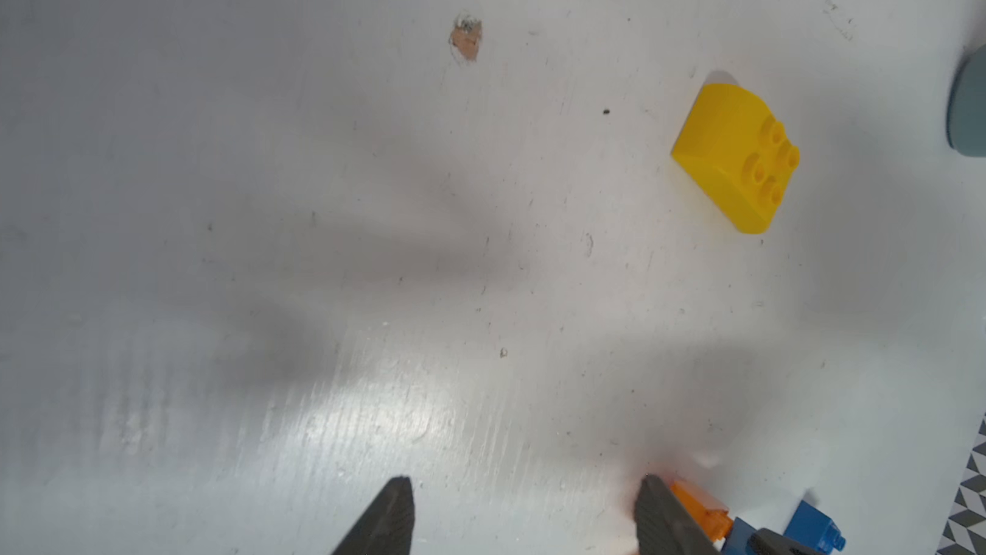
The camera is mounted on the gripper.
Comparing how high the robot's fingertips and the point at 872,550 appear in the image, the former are higher.
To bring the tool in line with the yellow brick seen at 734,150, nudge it right.
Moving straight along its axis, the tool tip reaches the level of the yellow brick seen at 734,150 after 9.8 centimeters.
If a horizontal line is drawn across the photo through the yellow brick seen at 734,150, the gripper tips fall below it.
